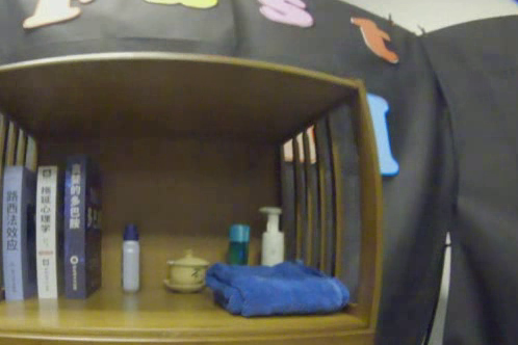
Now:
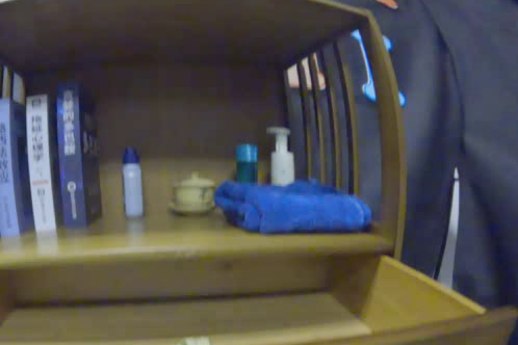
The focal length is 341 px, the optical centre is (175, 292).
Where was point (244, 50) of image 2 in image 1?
[244, 128]
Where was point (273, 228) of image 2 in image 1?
[254, 311]
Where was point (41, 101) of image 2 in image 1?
[51, 172]
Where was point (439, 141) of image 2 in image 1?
[430, 207]
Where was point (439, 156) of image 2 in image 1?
[429, 223]
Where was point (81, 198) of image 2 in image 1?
[82, 272]
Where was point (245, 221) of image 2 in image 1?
[230, 304]
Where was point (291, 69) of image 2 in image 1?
[287, 142]
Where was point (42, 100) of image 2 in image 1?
[52, 171]
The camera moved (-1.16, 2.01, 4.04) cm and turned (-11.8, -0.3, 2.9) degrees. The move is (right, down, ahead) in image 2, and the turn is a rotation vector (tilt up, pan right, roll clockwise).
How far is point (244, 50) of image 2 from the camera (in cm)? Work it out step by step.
In image 1: (244, 128)
Lens distortion: too large to triangulate
Estimated depth ~ 46.4 cm
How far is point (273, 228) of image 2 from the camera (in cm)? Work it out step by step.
In image 1: (254, 311)
Lens distortion: too large to triangulate
Estimated depth ~ 37.8 cm
